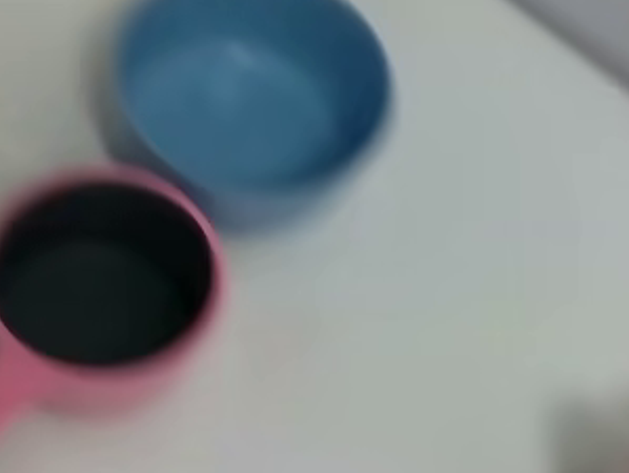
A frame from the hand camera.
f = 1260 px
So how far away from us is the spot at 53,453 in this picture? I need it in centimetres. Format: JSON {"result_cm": 46.0}
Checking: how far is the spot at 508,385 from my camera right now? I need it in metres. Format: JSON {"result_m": 0.529}
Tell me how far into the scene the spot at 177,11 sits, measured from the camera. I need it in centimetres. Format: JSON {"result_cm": 54.5}
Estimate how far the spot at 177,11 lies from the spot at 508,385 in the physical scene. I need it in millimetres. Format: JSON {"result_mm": 210}
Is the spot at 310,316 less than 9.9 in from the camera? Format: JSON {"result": false}
